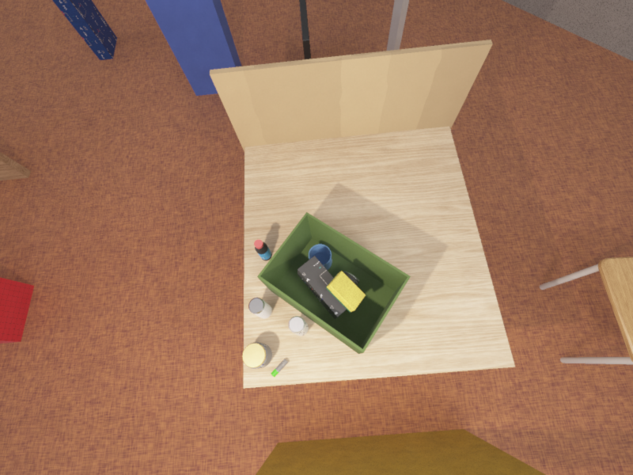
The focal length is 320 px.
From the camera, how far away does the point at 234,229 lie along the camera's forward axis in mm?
2031

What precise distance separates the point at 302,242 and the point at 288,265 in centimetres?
9.9

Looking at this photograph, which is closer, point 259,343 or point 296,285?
point 259,343

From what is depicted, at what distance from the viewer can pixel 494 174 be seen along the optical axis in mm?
2058

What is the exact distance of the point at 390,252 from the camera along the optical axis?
47.63 inches

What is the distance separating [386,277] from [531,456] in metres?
1.27

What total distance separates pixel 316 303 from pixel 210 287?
982 millimetres

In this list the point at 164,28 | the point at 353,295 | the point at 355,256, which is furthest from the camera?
the point at 164,28

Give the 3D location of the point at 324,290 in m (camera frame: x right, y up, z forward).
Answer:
(0.024, -0.168, 1.017)

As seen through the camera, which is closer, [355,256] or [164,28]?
[355,256]

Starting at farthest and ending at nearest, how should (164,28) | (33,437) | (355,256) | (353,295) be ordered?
(164,28) → (33,437) → (355,256) → (353,295)

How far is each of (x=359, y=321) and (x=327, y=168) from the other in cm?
63.4

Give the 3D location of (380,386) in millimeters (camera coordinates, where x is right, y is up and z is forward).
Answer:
(333, -771, 1668)

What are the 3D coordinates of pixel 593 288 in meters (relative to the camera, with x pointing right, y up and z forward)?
(1.523, -0.281, 1.777)

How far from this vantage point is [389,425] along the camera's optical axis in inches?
63.17

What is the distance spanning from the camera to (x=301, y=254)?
1225mm

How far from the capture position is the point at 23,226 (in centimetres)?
212.8

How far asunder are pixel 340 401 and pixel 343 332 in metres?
0.74

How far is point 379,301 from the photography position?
1.15m

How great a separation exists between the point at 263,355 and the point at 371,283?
450mm

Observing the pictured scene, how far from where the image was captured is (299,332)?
100.7cm

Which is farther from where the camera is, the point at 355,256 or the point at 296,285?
the point at 296,285

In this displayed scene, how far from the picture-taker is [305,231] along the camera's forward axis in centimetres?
112.4
